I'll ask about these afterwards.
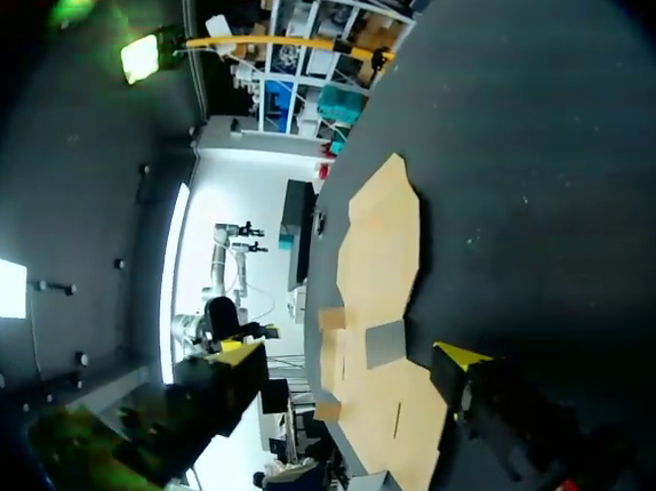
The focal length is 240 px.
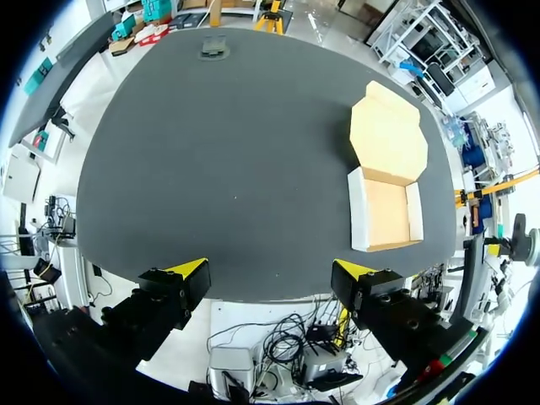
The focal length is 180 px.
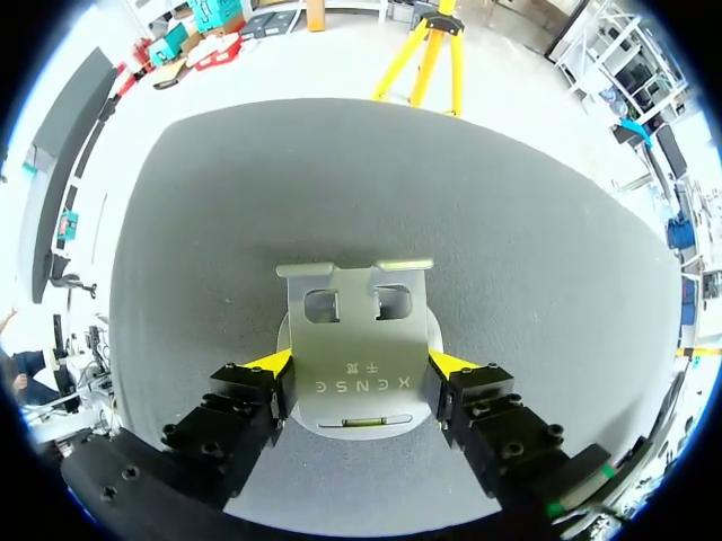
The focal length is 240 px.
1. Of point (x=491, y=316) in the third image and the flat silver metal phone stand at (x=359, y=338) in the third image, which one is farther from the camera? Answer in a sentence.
Comparing the flat silver metal phone stand at (x=359, y=338) in the third image with point (x=491, y=316) in the third image, the object at greater depth is point (x=491, y=316) in the third image.
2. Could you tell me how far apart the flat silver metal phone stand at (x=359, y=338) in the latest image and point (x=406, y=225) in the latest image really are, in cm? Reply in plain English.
Straight-line distance, the flat silver metal phone stand at (x=359, y=338) in the latest image to point (x=406, y=225) in the latest image: 7 cm.
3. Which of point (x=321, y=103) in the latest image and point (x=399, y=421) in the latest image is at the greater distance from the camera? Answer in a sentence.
Between point (x=399, y=421) in the latest image and point (x=321, y=103) in the latest image, the one that lies farther from the camera is point (x=321, y=103) in the latest image.
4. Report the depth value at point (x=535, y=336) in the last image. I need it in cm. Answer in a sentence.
The camera's distance to point (x=535, y=336) in the last image comes out to 13 cm.
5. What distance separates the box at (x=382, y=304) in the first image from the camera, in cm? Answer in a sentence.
Measured from the camera, the box at (x=382, y=304) in the first image is 26 cm away.
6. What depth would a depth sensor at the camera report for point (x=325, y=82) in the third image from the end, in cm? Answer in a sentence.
From the lens, point (x=325, y=82) in the third image from the end is about 231 cm away.
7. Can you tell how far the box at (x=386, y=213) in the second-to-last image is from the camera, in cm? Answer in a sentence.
The box at (x=386, y=213) in the second-to-last image lies at roughly 32 cm from the camera.
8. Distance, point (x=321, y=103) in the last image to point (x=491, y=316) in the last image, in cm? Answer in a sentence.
distance from point (x=321, y=103) in the last image to point (x=491, y=316) in the last image is roughly 19 cm
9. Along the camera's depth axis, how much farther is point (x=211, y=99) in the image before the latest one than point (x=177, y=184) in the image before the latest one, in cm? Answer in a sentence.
The depth of point (x=211, y=99) in the image before the latest one exceeds that of point (x=177, y=184) in the image before the latest one by 4 cm.
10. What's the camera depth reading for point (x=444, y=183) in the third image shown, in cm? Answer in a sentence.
Point (x=444, y=183) in the third image shown is at a depth of 14 cm.
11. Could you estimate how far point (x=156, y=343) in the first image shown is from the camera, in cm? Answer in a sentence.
The photo places point (x=156, y=343) in the first image shown at a depth of 275 cm.
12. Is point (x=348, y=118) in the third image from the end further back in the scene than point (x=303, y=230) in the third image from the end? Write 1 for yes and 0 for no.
1
